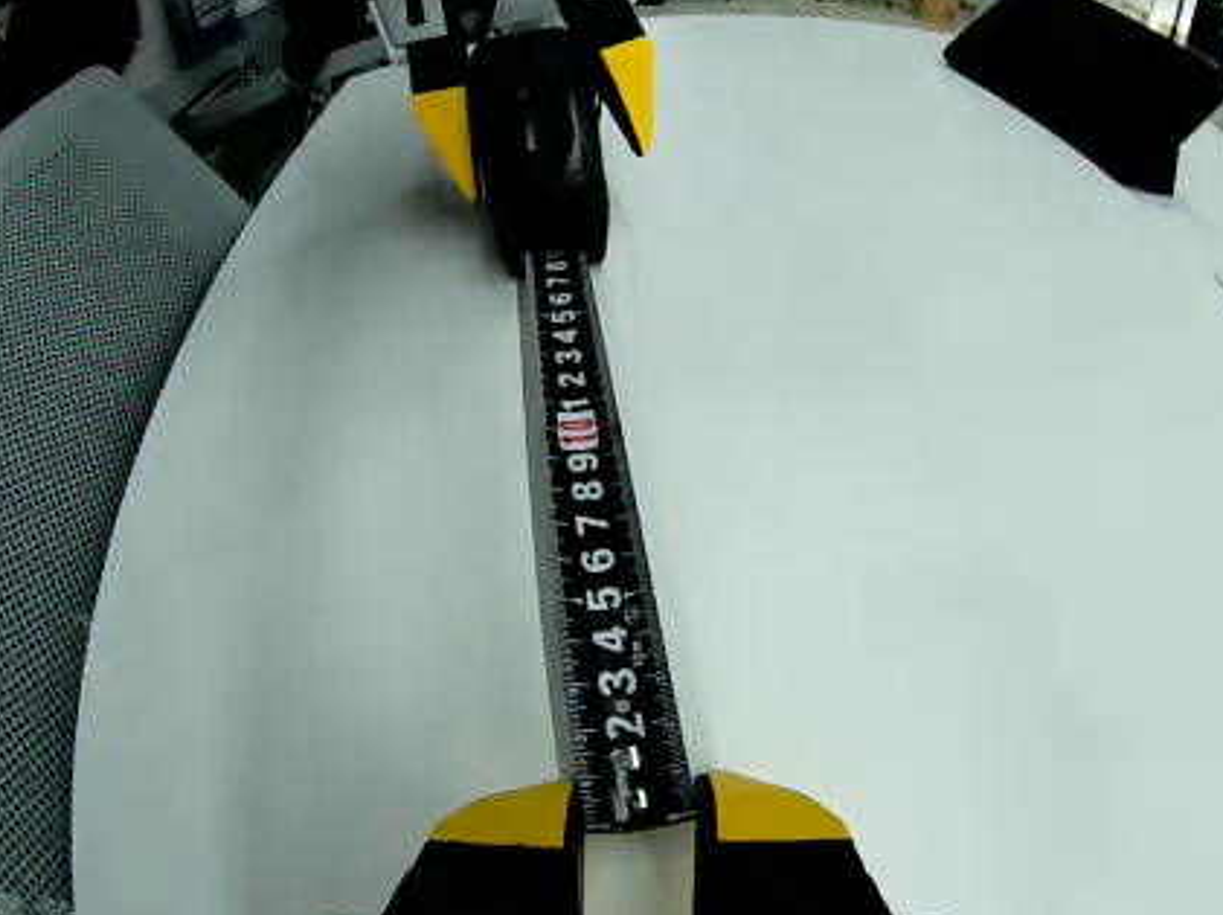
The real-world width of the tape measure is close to 2.4 centimeters.
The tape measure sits 11.2 centimeters from the camera.
